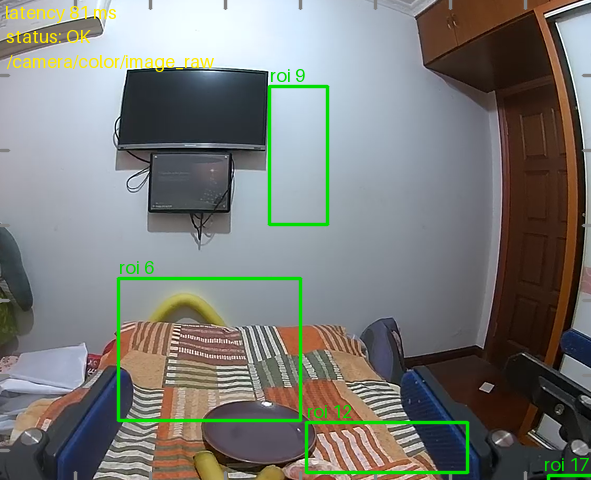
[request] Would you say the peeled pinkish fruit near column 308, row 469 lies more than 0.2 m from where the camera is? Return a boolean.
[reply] true
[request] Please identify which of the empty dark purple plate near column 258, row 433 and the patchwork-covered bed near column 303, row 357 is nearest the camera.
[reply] empty dark purple plate
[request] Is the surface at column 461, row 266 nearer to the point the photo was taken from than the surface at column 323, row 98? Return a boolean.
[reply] false
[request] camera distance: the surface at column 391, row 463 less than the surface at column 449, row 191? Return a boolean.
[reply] true
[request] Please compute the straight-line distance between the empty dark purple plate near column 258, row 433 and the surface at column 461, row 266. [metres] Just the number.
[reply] 1.97
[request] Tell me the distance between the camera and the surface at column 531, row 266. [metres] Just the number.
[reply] 1.72
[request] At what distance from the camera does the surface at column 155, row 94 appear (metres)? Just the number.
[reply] 1.36
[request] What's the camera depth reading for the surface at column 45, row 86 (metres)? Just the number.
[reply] 1.23
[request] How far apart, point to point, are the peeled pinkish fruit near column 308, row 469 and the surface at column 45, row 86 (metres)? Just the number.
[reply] 2.03
